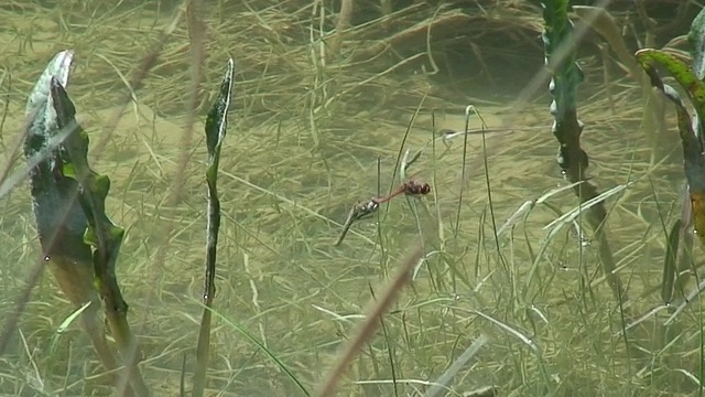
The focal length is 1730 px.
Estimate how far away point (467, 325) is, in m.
1.14
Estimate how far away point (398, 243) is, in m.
1.27
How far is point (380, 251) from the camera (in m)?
1.27
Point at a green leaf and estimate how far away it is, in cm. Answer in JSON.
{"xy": [90, 202], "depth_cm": 97.5}
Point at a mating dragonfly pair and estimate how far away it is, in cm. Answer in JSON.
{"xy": [376, 202], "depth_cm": 107.0}
